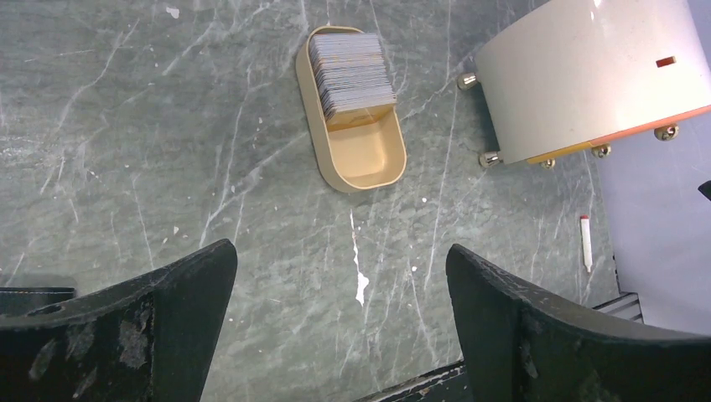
To bring the tool in line with the tan tray at 361,157, nudge it right.
Moving straight along its axis, the tool tip reaches the level of the tan tray at 361,157 after 24.9 centimeters.
